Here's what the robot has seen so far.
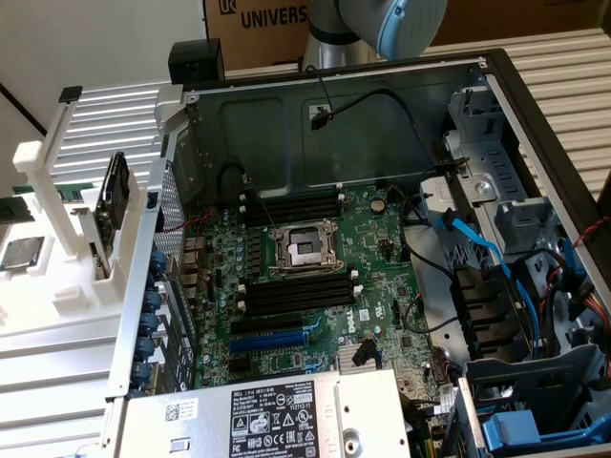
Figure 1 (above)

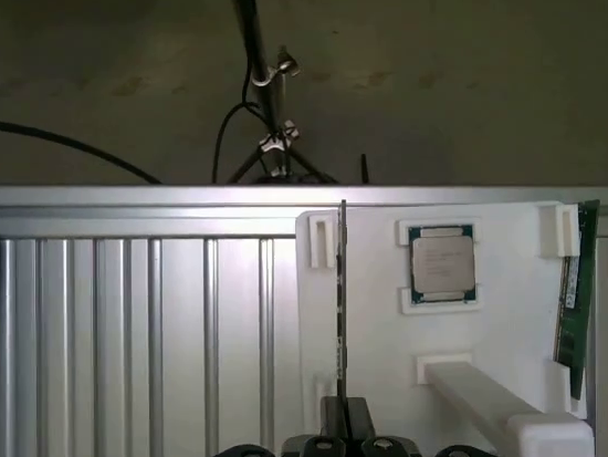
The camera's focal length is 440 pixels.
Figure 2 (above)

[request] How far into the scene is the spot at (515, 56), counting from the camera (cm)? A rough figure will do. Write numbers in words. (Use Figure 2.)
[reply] One hundred twenty-three centimetres.
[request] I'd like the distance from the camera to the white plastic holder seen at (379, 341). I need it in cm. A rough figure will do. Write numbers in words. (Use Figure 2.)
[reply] Thirty centimetres.
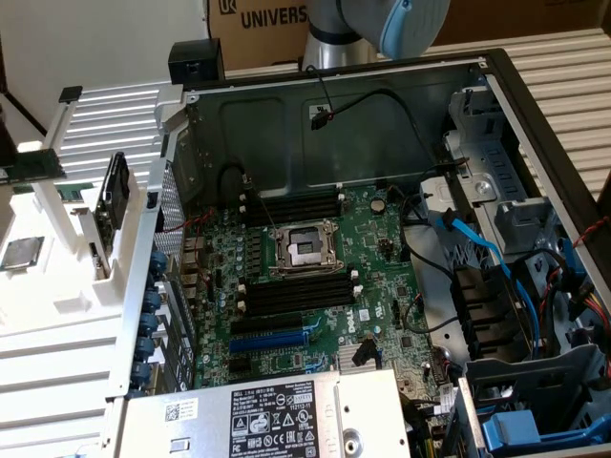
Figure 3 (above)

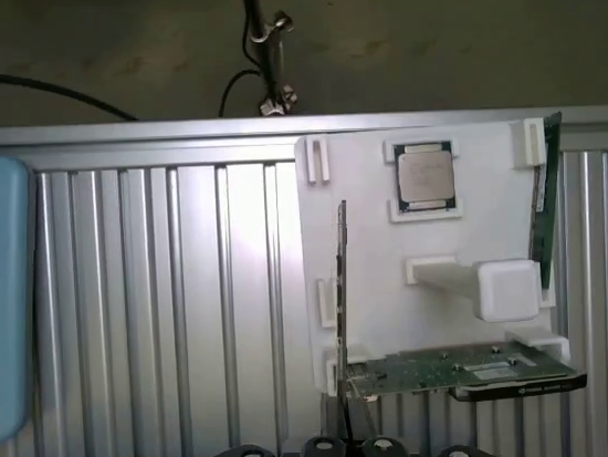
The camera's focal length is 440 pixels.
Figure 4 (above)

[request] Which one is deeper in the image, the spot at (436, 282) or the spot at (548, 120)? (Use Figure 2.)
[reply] The spot at (548, 120).
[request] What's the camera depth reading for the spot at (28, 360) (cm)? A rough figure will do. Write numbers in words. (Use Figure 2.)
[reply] Thirty centimetres.
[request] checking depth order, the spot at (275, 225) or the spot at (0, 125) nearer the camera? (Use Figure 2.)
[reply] The spot at (275, 225).
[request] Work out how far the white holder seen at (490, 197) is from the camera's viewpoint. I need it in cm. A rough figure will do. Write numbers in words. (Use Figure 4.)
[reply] Thirty-five centimetres.
